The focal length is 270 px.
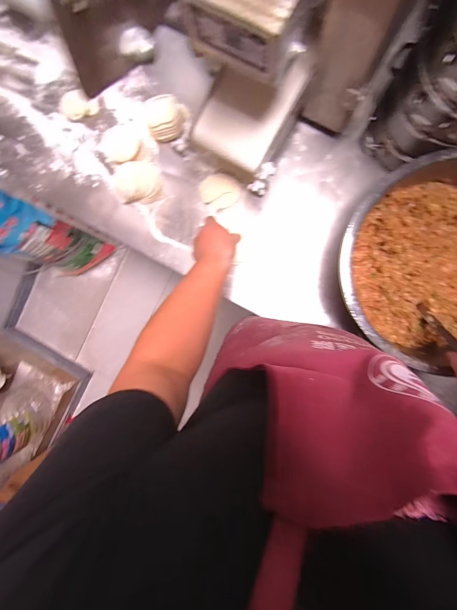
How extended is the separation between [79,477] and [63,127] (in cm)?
71.0

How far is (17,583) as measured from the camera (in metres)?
0.158

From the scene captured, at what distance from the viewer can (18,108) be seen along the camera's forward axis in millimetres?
624

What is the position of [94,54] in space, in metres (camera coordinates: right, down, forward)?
(-0.064, -0.120, 0.128)

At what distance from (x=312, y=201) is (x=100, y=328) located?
1365mm

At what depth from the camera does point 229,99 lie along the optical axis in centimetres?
44.9

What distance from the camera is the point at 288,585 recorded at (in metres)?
0.123

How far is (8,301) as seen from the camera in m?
1.401

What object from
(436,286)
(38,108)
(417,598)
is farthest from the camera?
(38,108)

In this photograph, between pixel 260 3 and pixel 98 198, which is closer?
pixel 260 3

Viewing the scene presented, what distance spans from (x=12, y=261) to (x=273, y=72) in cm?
147.6

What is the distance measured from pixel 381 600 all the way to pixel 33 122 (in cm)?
91.3

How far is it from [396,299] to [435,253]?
0.369ft

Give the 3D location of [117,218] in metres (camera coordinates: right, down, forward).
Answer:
(-0.249, -0.195, 0.603)

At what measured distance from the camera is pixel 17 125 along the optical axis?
0.610 metres

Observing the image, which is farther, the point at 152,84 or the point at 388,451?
the point at 152,84

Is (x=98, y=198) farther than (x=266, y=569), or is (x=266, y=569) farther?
(x=98, y=198)

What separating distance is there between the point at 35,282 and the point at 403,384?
1763 millimetres

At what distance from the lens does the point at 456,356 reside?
38.8 centimetres

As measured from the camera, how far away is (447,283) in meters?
0.482

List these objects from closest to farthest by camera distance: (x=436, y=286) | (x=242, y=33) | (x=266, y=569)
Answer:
1. (x=266, y=569)
2. (x=242, y=33)
3. (x=436, y=286)

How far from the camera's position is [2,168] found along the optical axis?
0.626 metres

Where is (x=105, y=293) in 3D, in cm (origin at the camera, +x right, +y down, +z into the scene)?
(-68.6, -6.5, 148.6)
